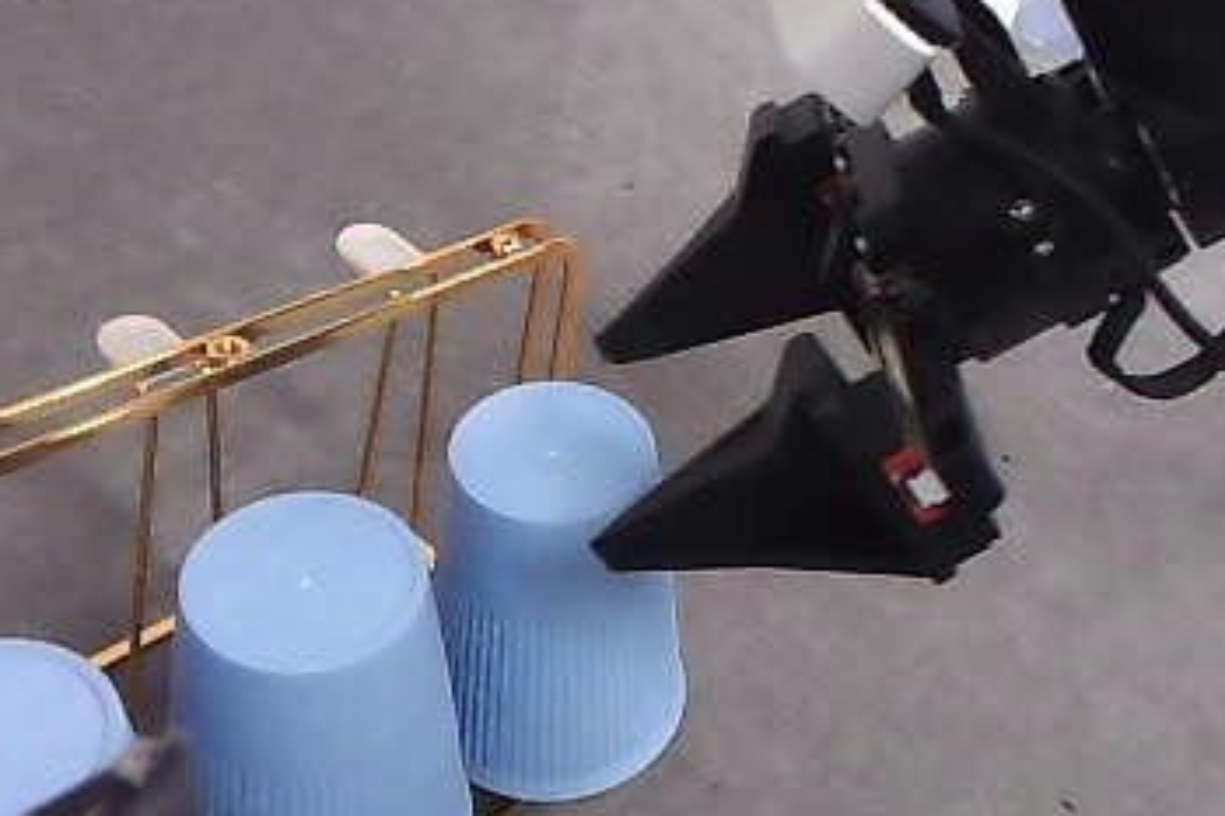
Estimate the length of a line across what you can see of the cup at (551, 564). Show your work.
True size ~ 12.6 cm
Endpoints: (528, 387), (583, 796)
Apparent size = sqrt((583 - 528)**2 + (796 - 387)**2) = 413 px
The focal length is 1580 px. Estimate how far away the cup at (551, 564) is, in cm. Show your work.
Distance = focal length * true size / apparent size = 1580 * 12.6 / 413 = 48.2 cm
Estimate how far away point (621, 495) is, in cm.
43.0
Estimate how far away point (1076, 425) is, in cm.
76.4
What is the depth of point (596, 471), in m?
0.43
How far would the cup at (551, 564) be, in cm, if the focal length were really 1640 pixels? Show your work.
Distance = focal length * true size / apparent size = 1640 * 12.6 / 413 = 50.0 cm
